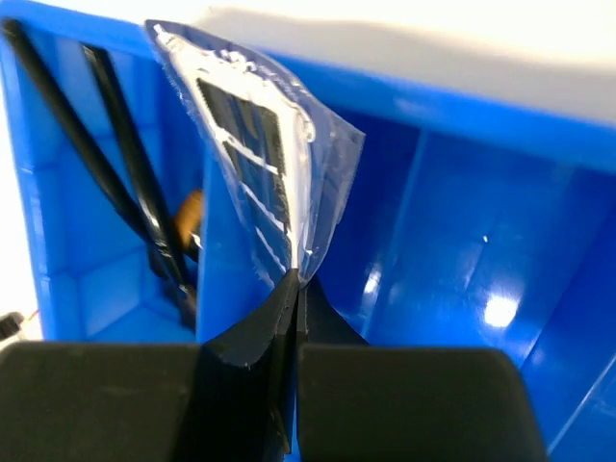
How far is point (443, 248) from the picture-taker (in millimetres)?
193

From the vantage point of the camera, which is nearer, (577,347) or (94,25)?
(94,25)

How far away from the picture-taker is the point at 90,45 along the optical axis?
150mm

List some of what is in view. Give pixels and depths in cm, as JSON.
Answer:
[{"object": "dark eyeshadow palette", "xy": [255, 143], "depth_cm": 11.9}]

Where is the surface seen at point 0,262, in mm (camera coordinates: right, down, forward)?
(-303, 33, 358)

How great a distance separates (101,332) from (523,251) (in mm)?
249

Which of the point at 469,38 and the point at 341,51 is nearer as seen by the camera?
the point at 469,38

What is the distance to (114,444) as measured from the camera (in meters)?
0.03

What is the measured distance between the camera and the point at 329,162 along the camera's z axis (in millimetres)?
115

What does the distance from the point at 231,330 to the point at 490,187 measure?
0.14 m

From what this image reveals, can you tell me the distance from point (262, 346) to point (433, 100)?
0.244 ft

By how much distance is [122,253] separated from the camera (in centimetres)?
23.3

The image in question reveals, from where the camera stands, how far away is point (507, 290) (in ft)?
0.62

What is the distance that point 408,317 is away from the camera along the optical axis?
0.704 feet

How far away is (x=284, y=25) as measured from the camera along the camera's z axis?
0.18m

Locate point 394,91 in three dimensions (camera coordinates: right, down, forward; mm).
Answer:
(21, -37, 101)

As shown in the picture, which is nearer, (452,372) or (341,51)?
(452,372)
